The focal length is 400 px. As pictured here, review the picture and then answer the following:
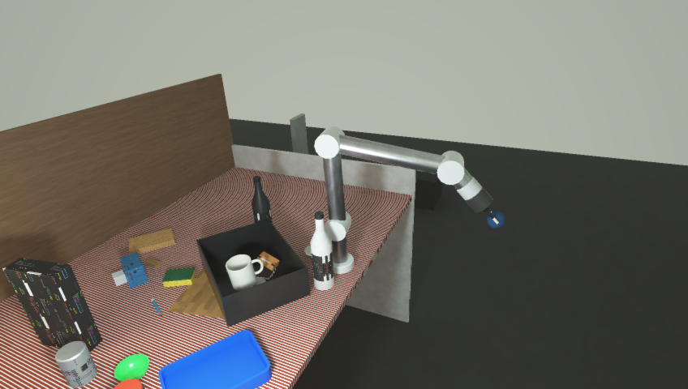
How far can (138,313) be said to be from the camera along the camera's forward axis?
1.373 m

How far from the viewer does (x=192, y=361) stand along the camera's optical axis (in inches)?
45.56

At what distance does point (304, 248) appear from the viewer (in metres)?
1.689

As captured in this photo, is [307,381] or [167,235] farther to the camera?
[307,381]

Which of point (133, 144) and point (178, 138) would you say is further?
point (178, 138)

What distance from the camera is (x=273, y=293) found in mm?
1340

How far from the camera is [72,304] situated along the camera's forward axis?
115.1cm

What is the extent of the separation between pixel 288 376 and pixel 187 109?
1.542 m

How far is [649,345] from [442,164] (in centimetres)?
200.8

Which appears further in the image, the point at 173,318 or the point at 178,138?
the point at 178,138

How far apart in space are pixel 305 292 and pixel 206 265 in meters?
0.371

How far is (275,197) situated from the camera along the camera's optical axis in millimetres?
2133

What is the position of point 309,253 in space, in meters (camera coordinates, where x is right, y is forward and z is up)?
(-0.144, 1.649, -0.245)

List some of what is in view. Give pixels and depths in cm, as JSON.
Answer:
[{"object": "block", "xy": [119, 278], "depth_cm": 150.4}, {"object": "box", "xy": [53, 302], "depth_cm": 114.1}, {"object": "ball", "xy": [498, 218], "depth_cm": 128.8}]

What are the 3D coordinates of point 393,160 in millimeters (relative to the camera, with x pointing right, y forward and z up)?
(161, 1295, 113)

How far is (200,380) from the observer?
1.117 metres

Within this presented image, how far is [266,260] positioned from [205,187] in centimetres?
93.7

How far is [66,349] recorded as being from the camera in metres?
1.097
